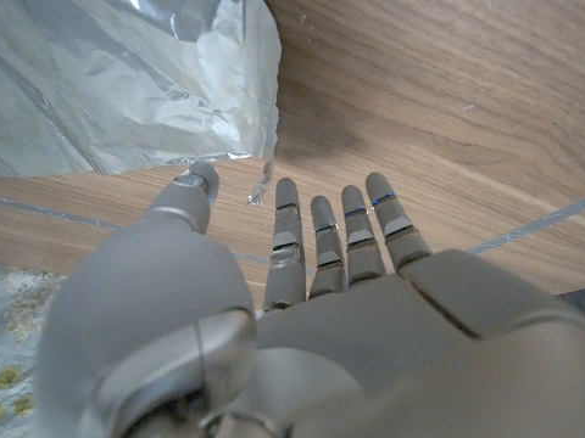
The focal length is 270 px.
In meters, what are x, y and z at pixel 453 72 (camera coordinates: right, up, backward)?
(0.092, 0.077, -0.161)

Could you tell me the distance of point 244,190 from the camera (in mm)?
260

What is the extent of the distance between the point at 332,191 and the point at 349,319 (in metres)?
0.196

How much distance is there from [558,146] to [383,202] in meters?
0.152

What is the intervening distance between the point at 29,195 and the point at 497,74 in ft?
1.397

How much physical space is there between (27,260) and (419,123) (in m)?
0.620

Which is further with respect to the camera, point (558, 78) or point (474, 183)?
point (474, 183)

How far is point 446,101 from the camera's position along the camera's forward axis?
176 mm

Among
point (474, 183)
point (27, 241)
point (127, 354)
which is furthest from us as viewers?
point (27, 241)

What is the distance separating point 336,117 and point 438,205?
0.139 metres

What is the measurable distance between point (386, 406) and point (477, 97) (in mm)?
185

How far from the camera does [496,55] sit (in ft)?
0.502

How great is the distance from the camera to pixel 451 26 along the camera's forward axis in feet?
0.468

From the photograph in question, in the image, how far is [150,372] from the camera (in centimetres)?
3.9

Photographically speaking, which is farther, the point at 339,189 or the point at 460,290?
the point at 339,189

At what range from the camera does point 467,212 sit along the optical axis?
0.269 metres

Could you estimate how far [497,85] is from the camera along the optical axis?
0.166 m

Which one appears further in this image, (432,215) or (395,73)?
(432,215)

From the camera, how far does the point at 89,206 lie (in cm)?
29.6

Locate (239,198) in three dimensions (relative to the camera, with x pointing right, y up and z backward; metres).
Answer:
(-0.054, 0.018, -0.271)

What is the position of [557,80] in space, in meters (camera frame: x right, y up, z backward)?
(0.150, 0.072, -0.163)

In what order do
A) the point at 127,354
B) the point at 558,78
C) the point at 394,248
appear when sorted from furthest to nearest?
the point at 558,78, the point at 394,248, the point at 127,354

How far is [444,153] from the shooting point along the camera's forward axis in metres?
0.211
